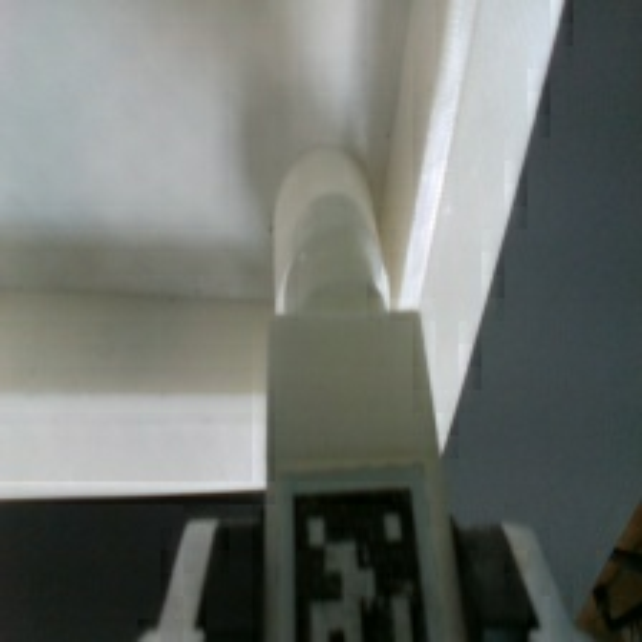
The point at column 245, row 70 or the point at column 477, row 474, farther from camera?
point at column 477, row 474
Give the depth of the point at column 290, row 67 relative to the camera. Answer in mm.
126
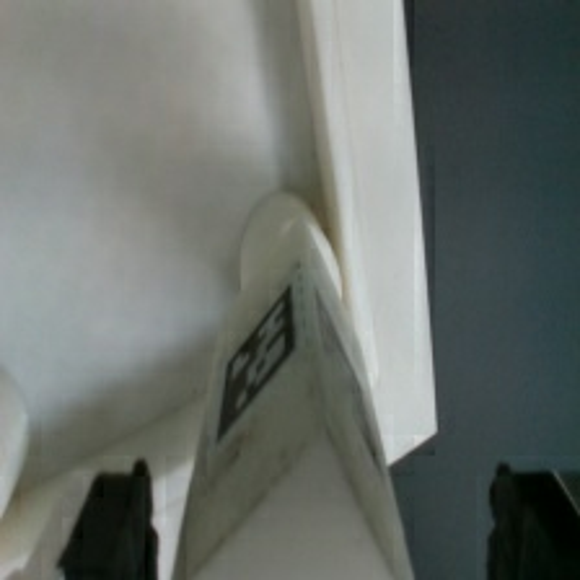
The point at column 138, row 164 or the point at column 565, row 78, farther from camera?
point at column 565, row 78
Give the depth of the point at column 211, row 156 relative to the camera. Answer in mm.
142
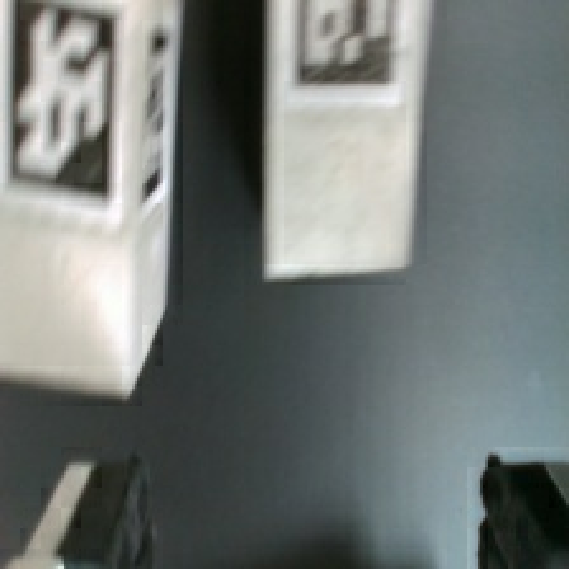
The point at column 214, row 212 or the point at column 336, row 72, farther from camera?
point at column 214, row 212
Give the depth of the point at column 428, row 410 relative to the camera. Answer in mm.
126
